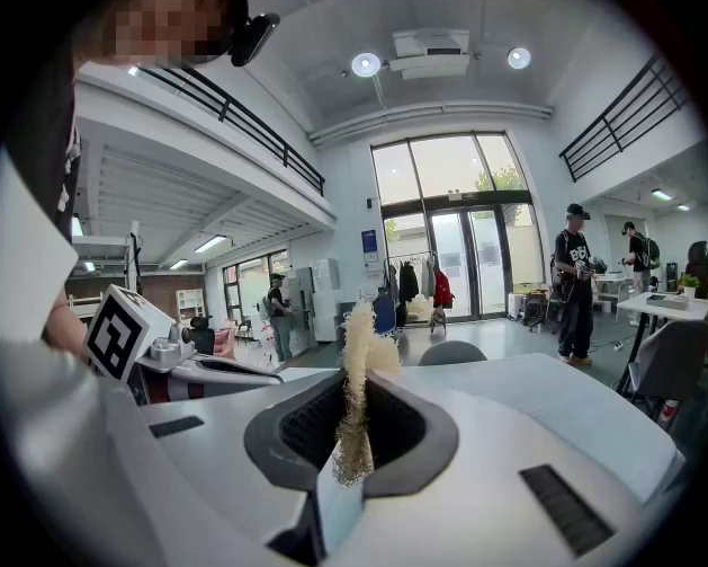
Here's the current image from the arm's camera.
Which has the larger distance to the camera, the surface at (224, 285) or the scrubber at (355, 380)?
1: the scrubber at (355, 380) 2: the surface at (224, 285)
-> 2
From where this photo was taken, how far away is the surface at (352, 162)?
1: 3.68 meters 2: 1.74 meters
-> 1
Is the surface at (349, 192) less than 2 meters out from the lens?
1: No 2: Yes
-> 1
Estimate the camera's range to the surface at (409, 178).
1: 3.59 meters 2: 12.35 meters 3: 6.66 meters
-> 1
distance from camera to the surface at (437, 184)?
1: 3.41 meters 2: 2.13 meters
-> 1
